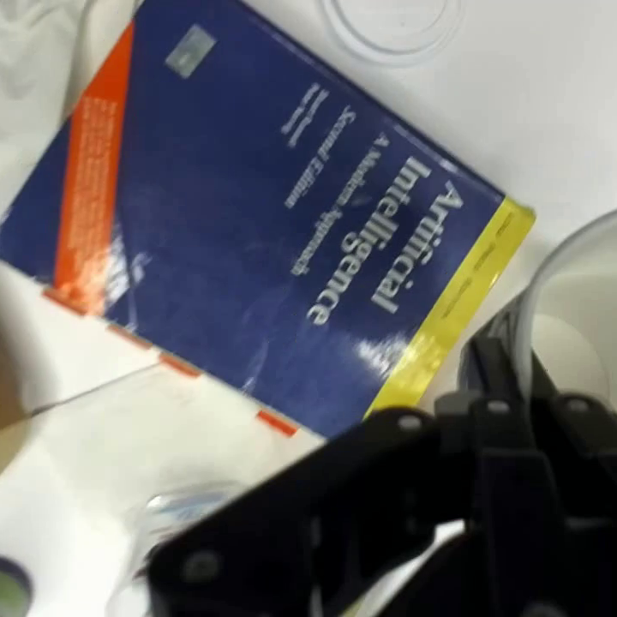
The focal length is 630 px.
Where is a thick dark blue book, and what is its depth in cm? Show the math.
Position in the image: (243, 217)
Opposite edges: (78, 105), (450, 349)
Apparent span = sqrt((450 - 78)^2 + (349 - 105)^2) = 445 px
True span ≈ 23.0 cm
Depth = focal length * true span / apparent span = 630 * 23.0 / 445 = 32.6 cm
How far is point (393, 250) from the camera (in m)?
0.34
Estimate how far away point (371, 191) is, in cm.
33.9
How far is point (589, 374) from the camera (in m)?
0.24
